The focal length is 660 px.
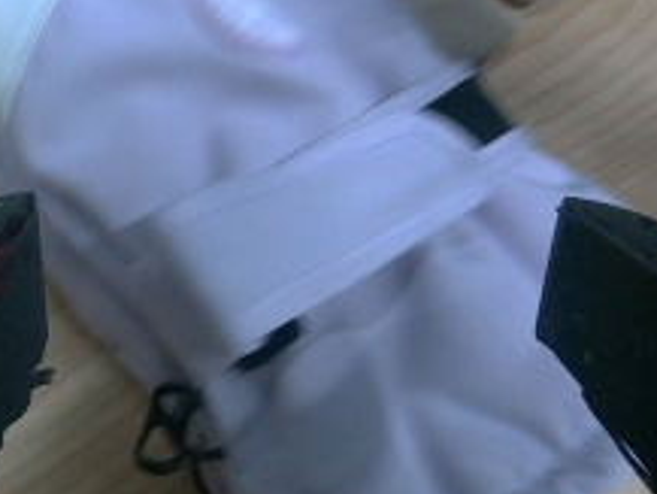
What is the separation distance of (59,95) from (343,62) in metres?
0.055

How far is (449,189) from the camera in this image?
0.368 feet

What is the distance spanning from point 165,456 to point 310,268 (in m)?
0.082

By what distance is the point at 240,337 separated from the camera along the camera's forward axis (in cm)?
9.1

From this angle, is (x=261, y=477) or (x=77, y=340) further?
(x=77, y=340)

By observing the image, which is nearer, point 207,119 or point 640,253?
point 640,253

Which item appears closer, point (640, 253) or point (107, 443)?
point (640, 253)

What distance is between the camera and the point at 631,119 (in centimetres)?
27.9

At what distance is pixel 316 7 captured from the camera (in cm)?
13.9

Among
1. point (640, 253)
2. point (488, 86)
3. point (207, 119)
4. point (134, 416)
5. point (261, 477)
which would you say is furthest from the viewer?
point (488, 86)

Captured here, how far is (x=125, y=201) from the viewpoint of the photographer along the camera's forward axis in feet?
0.362

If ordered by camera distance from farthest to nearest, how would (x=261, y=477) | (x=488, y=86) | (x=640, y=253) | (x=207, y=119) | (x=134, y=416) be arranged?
(x=488, y=86), (x=134, y=416), (x=261, y=477), (x=207, y=119), (x=640, y=253)

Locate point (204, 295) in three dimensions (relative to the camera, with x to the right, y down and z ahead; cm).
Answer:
(-1.8, 0.7, 9.2)

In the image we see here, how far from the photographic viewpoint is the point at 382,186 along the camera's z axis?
4.32 inches

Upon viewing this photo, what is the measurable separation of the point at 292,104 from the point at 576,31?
219mm

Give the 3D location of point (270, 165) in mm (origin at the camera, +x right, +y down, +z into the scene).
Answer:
(-10, -14, 109)

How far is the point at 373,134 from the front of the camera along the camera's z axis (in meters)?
0.118

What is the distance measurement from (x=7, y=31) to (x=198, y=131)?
39 millimetres

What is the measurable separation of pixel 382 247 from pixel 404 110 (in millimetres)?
35

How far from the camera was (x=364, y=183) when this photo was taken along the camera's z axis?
0.109 metres

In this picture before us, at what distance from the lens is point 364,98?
126mm

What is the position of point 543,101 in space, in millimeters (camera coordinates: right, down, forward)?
(82, -57, 265)

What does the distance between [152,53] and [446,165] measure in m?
0.054
